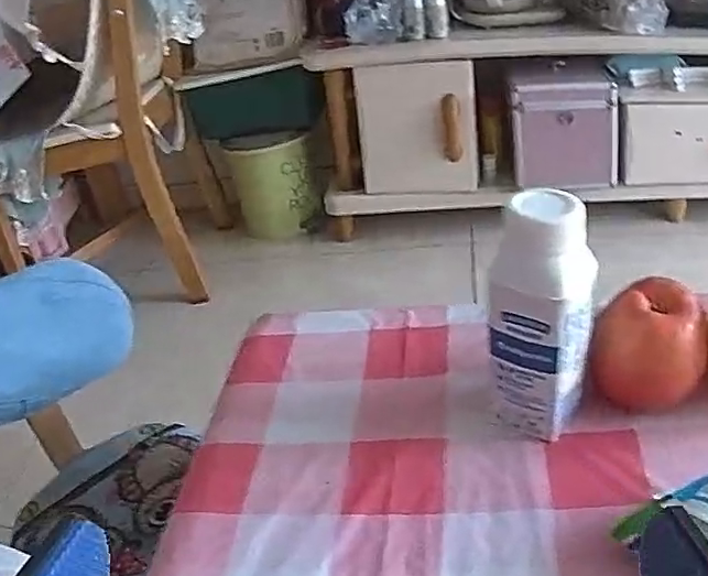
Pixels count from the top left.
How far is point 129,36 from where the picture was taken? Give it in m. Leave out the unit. 1.134
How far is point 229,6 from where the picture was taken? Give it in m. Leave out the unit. 1.427
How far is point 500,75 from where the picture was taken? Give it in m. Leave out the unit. 1.371
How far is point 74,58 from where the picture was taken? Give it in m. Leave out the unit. 1.190
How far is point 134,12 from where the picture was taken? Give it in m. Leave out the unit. 1.132
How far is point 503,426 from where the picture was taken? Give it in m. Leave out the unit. 0.384
